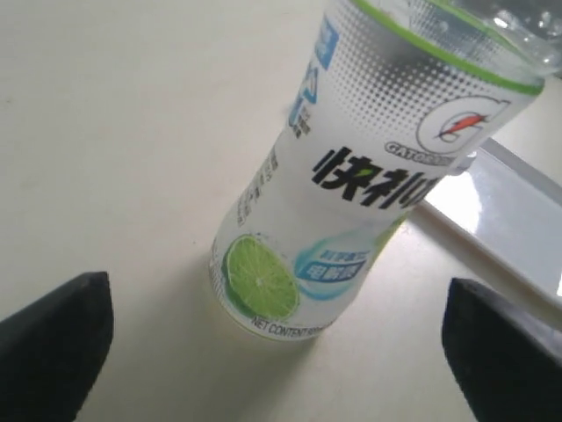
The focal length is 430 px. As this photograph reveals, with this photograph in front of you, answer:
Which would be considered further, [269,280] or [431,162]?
[269,280]

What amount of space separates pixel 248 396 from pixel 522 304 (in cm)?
20.0

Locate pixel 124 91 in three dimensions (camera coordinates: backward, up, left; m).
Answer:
(-0.296, 0.068, 0.105)

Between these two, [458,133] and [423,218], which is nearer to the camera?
[458,133]

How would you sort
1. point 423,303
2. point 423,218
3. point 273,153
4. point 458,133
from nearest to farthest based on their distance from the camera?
point 458,133
point 273,153
point 423,303
point 423,218

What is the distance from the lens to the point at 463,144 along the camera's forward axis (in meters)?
0.13

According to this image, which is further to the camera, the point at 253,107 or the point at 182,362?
the point at 253,107

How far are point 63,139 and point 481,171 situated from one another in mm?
346

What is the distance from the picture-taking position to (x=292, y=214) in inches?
6.05

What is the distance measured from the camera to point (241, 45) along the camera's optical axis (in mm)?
420

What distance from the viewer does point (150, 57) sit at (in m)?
0.34

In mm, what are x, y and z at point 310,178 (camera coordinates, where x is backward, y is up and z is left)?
(-143, 4, -10)

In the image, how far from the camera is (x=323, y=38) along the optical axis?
0.13 metres

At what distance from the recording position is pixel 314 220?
150 millimetres

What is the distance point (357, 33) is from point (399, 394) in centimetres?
16.3

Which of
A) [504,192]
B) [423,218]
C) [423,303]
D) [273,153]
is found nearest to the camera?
[273,153]

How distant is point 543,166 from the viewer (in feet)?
1.52

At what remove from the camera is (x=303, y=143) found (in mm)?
142

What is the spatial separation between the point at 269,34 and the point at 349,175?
1.213 ft

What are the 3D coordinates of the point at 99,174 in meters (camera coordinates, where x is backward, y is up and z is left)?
(-0.232, 0.009, 0.096)

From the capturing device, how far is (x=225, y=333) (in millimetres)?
191

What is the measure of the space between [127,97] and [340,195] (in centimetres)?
20.5

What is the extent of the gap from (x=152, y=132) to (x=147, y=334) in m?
0.14
